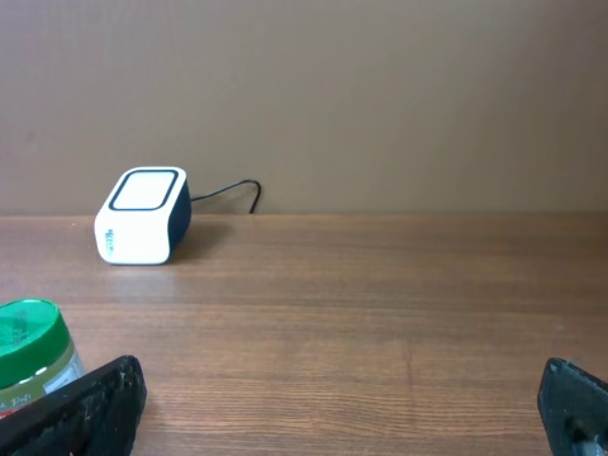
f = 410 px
### The green-lidded jar near column 9, row 355 - right of the hand or not? Reply YES or NO.
NO.

### Advance the TCP 7 inches along its approach direction: would it remain short of the green-lidded jar near column 9, row 355? Reply YES or NO.
NO.

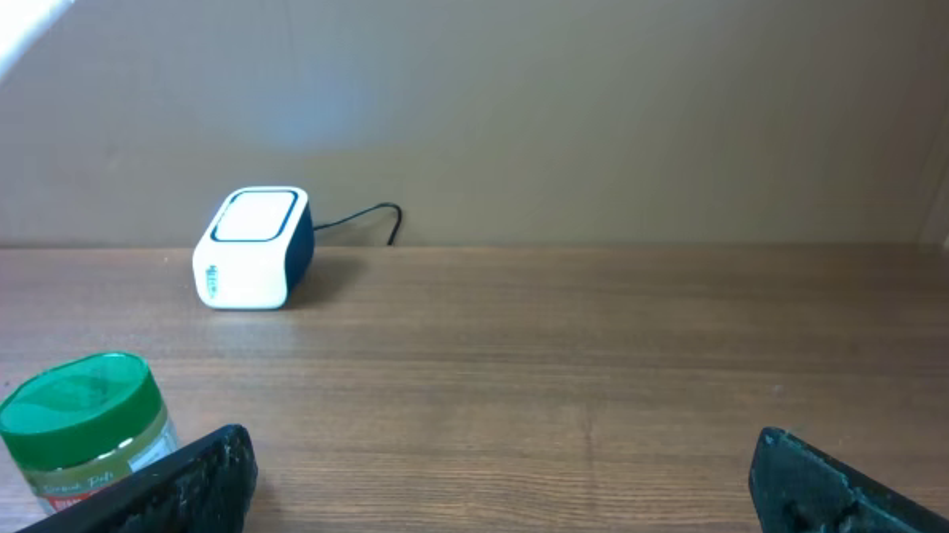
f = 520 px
### The green-lidded jar near column 85, row 424 - right of the hand or not? Reply YES or NO.
NO.

### Advance the TCP 1.9 inches along its approach direction: would it remain short of the green-lidded jar near column 85, row 424? Reply YES or NO.
YES.

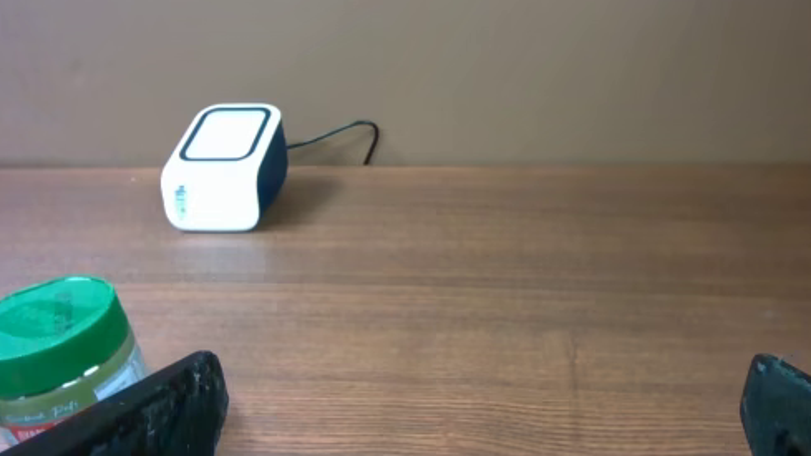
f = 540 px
### The green-lidded jar near column 48, row 349 - right of the hand or not? Reply YES or NO.
NO.

### Advance the TCP 3 inches along its approach direction: would it remain short of the green-lidded jar near column 48, row 349? Reply YES or NO.
YES.

